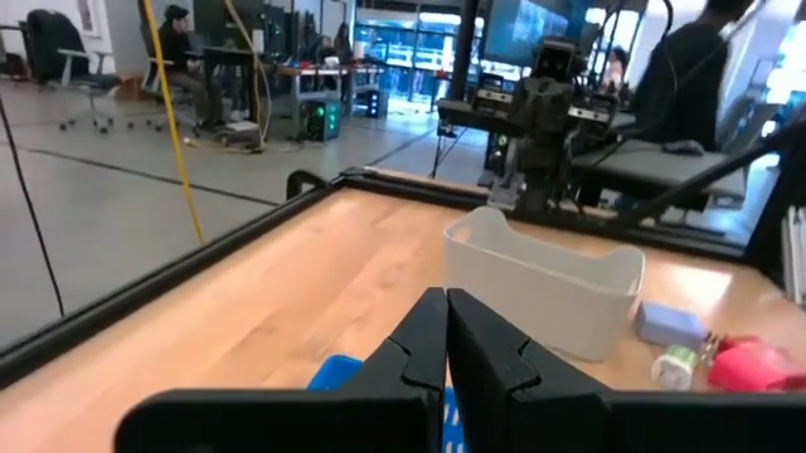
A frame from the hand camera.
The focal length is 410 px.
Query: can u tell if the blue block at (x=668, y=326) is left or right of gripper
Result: Right, no doubt.
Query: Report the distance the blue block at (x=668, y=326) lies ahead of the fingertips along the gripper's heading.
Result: About 26.9 centimetres.
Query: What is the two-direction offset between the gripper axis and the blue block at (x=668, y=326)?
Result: The gripper should go 26.4 centimetres to the right and 18.4 centimetres down.
